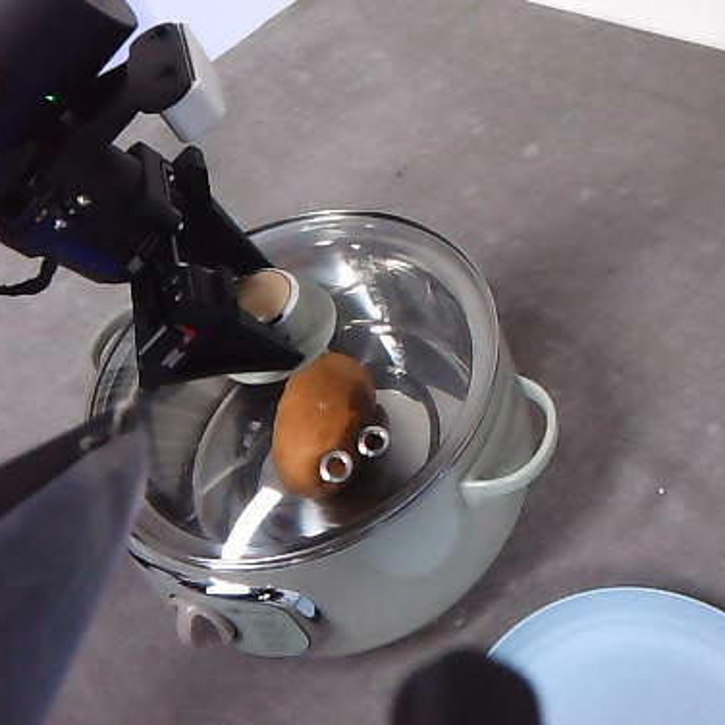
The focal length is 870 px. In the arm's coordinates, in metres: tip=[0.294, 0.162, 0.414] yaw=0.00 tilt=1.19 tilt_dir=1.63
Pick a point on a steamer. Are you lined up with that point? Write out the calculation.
Steamer: pixel (402, 573)
Where the gripper would land if lowered vertically: below the picture
Error right in the picture ~ -0.068 m
Error up in the picture ~ 0.134 m
Picture right, in the arm's axes = (cos(yaw), sin(yaw)) = (cos(0.00), sin(0.00)) = (1.000, 0.000)
Picture up, in the arm's axes = (-sin(yaw), cos(yaw)) = (0.000, 1.000)
Move = error right * picture right + error up * picture up = -0.068 * (1.000, 0.000) + 0.134 * (0.000, 1.000) = (-0.068, 0.134) m
New position = tip + move = (0.294, 0.162) + (-0.068, 0.134) = (0.226, 0.296) m
Length of the move = sqrt((-0.068)**2 + 0.134**2) = 0.150 m
Lined up (within 0.02 m)? 0.150 >= 0.02, so no
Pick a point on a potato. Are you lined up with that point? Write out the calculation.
Potato: pixel (319, 413)
Where the gripper would land if lowered vertically: below the picture
Error right in the picture ~ -0.118 m
Error up in the picture ~ 0.224 m
Picture right, in the arm's axes = (cos(yaw), sin(yaw)) = (cos(0.00), sin(0.00)) = (1.000, 0.000)
Picture up, in the arm's axes = (-sin(yaw), cos(yaw)) = (0.000, 1.000)
Move = error right * picture right + error up * picture up = -0.118 * (1.000, 0.000) + 0.224 * (0.000, 1.000) = (-0.118, 0.224) m
New position = tip + move = (0.294, 0.162) + (-0.118, 0.224) = (0.176, 0.386) m
Length of the move = sqrt((-0.118)**2 + 0.224**2) = 0.253 m
Lined up (within 0.02 m)? 0.253 >= 0.02, so no
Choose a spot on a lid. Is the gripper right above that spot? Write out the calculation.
Lid: pixel (409, 309)
Where the gripper would land if lowered vertically: below the picture
Error right in the picture ~ -0.070 m
Error up in the picture ~ 0.311 m
Picture right, in the arm's axes = (cos(yaw), sin(yaw)) = (cos(0.00), sin(0.00)) = (1.000, 0.000)
Picture up, in the arm's axes = (-sin(yaw), cos(yaw)) = (0.000, 1.000)
Move = error right * picture right + error up * picture up = -0.070 * (1.000, 0.000) + 0.311 * (0.000, 1.000) = (-0.070, 0.311) m
New position = tip + move = (0.294, 0.162) + (-0.070, 0.311) = (0.224, 0.473) m
Length of the move = sqrt((-0.070)**2 + 0.311**2) = 0.319 m
Lined up (within 0.02 m)? 0.319 >= 0.02, so no
